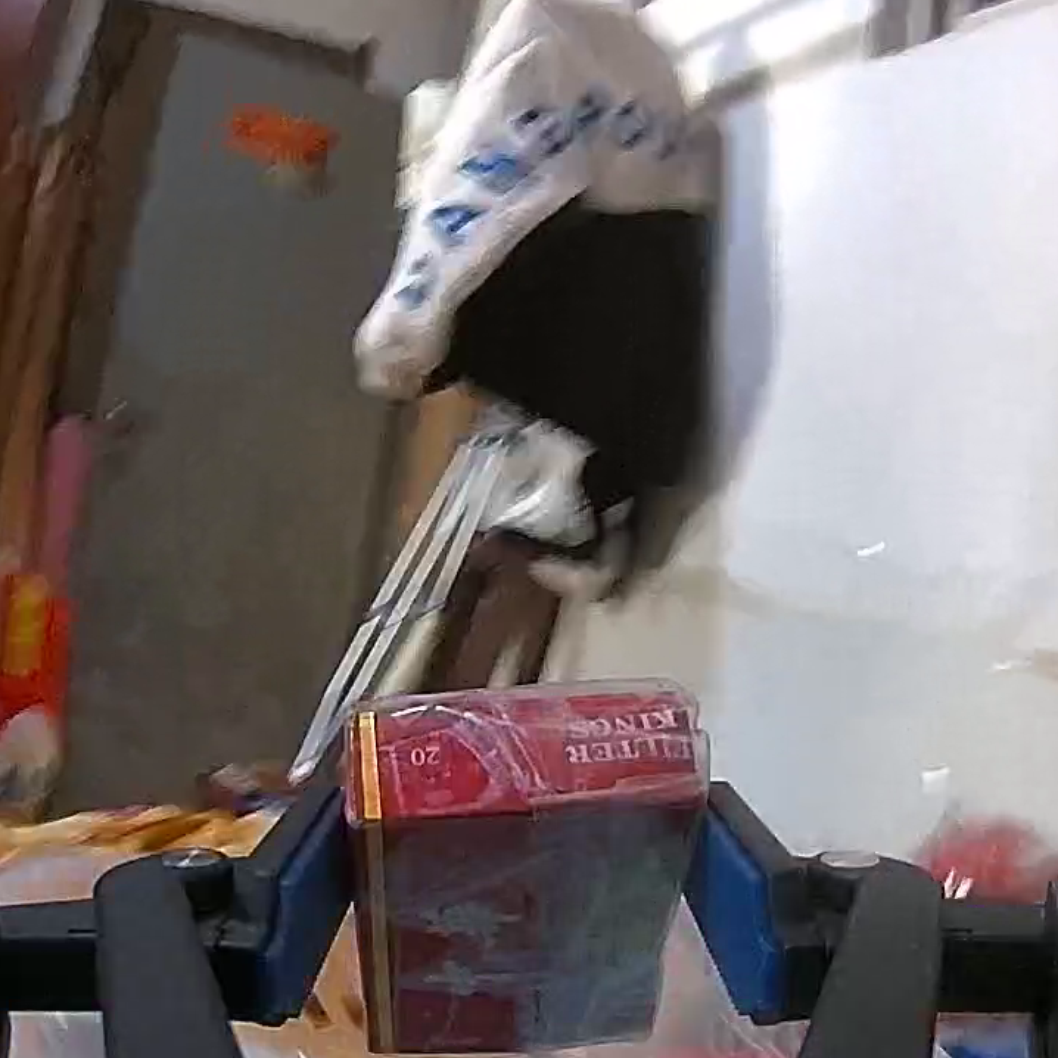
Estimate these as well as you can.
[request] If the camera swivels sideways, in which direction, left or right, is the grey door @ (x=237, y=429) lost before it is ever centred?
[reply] right
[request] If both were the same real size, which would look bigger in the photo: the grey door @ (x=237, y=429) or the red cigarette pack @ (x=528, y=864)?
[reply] the red cigarette pack
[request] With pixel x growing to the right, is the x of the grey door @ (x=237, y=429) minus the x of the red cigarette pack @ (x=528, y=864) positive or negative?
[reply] negative
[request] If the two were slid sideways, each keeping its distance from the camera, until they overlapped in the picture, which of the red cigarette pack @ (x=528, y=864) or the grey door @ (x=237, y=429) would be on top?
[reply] the red cigarette pack
